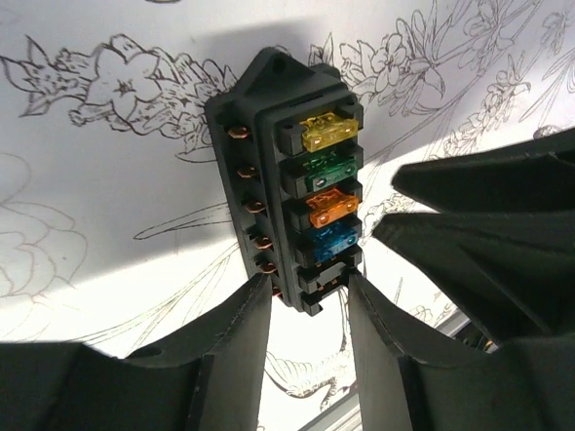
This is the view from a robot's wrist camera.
Query: Horizontal alignment with the blue fuse at (334, 238) requires moving which way, left or right?
[A] right
[B] left
Result: A
Query: Horizontal alignment with the yellow fuse at (327, 129) requires moving which way, left or right?
[A] left
[B] right
Result: B
Query: Horizontal alignment with the green fuse at (327, 168) requires moving which way, left or right?
[A] right
[B] left
Result: A
Query: how far ahead of the gripper tips is the fuse box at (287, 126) along its axis
[centimeters]
Result: 1.7 cm
Query: If the hand keeps moving straight where it points, how far until the fingertips are level with the blue fuse at (334, 238) in centimeters?
Result: 1.0 cm
